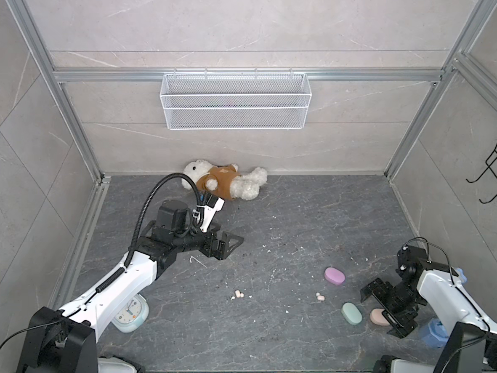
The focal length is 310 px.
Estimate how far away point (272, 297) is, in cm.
90.9
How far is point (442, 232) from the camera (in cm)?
98.3
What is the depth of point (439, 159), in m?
1.004
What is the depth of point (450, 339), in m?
0.453
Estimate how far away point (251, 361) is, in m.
0.802
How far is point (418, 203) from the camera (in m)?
1.114
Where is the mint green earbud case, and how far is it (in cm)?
(350, 312), 86.1 cm
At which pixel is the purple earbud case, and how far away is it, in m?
(333, 275), 0.934 m
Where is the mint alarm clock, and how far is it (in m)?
(131, 318), 0.843 m
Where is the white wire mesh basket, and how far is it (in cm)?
(194, 105), 102.5 cm
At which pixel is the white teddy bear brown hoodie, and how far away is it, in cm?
(225, 181), 108.3 cm
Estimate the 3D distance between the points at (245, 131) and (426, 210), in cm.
70.1
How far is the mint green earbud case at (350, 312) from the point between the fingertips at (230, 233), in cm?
40.8
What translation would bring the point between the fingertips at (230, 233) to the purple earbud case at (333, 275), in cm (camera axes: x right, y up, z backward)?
31.2, -14.0, -12.0
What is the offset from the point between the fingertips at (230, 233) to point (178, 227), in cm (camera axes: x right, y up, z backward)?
-11.3, 2.9, 14.8
